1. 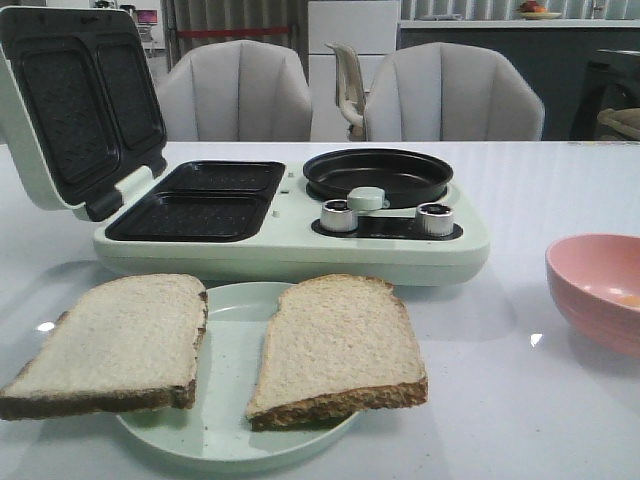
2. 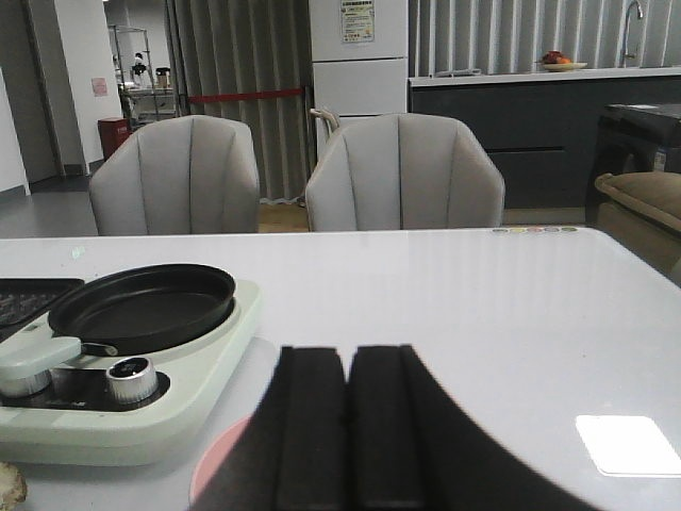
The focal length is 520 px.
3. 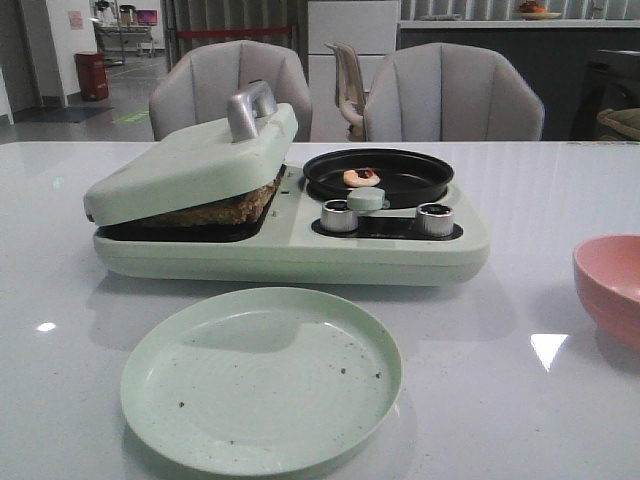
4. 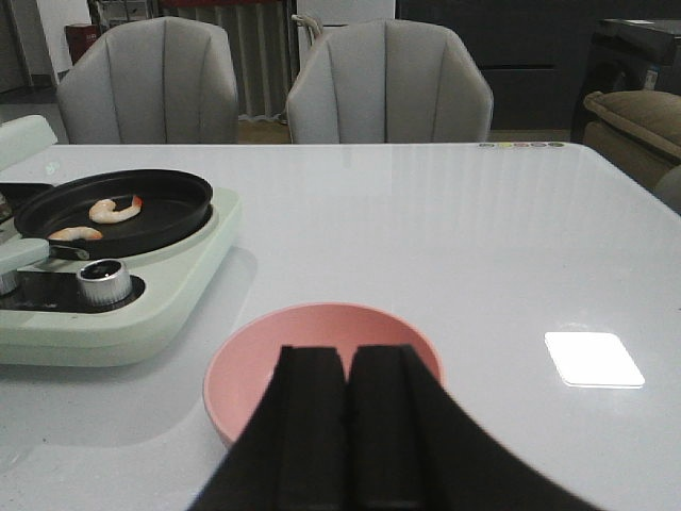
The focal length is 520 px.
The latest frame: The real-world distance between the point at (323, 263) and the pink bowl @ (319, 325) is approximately 18cm.
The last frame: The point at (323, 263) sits 53cm from the camera.
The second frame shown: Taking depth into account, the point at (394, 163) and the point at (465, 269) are 68cm apart.
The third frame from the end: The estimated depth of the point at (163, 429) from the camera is 36cm.
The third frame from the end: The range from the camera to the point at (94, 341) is 43cm.
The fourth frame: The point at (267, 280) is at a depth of 50cm.
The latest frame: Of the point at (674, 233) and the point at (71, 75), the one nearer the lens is the point at (674, 233).
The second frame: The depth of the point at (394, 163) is 138cm.
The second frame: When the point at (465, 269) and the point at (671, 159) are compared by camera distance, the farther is the point at (671, 159).
